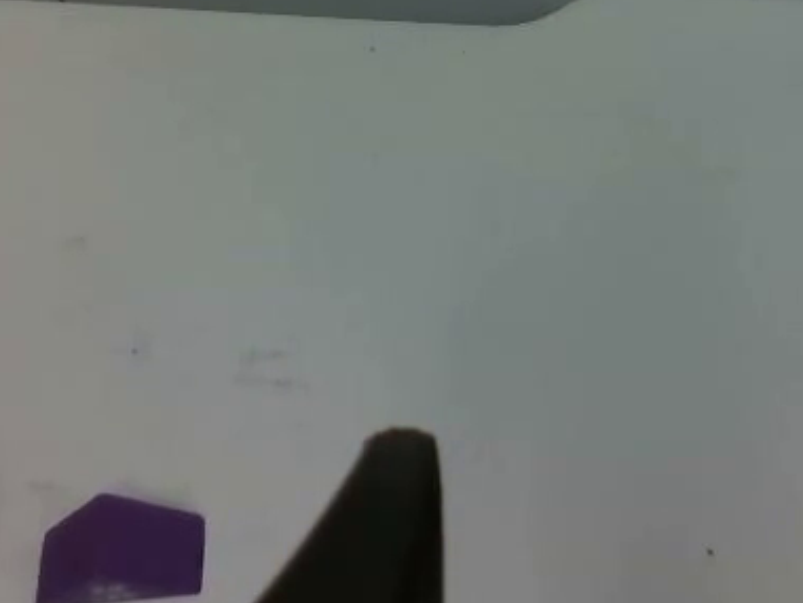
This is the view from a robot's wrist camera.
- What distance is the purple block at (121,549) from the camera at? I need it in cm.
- 47.0 cm
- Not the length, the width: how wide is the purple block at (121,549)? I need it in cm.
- 3.7 cm
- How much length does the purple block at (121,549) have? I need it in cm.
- 5.8 cm
